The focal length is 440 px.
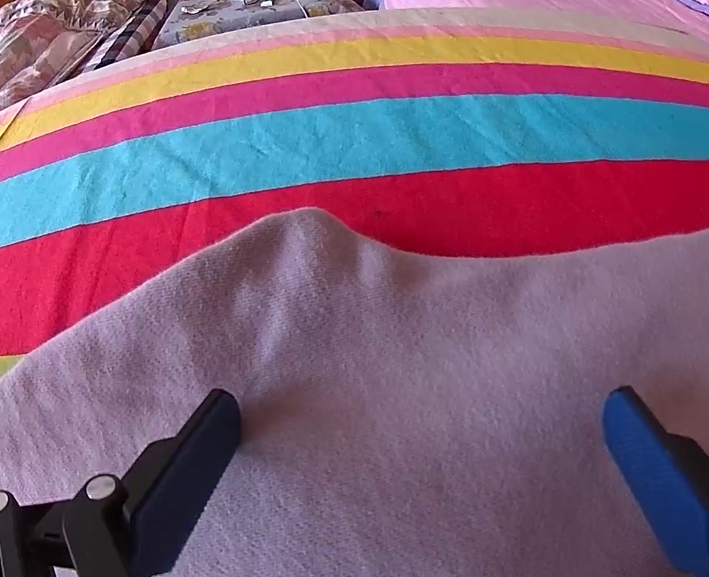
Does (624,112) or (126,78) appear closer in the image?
(624,112)

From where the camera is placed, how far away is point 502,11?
0.301m

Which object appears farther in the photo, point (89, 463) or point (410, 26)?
point (410, 26)

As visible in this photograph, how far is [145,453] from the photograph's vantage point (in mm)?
81

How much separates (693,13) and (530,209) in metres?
1.175

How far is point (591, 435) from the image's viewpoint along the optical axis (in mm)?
100

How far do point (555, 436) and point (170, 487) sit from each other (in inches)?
3.59

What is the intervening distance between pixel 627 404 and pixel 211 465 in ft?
0.321

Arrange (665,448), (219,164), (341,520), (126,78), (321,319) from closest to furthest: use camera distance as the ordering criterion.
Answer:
(665,448), (341,520), (321,319), (219,164), (126,78)

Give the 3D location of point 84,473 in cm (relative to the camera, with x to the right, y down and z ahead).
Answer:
(-7.6, 5.0, 9.8)

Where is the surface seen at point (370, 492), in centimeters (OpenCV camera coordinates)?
(0.3, 4.8, 9.7)

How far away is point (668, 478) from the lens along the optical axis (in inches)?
2.57

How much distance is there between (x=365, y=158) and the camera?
0.190 m

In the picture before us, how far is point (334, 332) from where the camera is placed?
0.389ft

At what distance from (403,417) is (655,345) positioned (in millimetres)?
80

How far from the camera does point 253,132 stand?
8.13 inches

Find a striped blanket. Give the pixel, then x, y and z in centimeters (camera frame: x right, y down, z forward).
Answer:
(354, 143), at (-0.1, -6.6, 19.7)

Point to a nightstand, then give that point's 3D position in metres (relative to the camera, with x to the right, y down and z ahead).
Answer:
[261,7], at (-0.256, -0.680, 0.918)

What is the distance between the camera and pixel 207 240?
0.548 ft
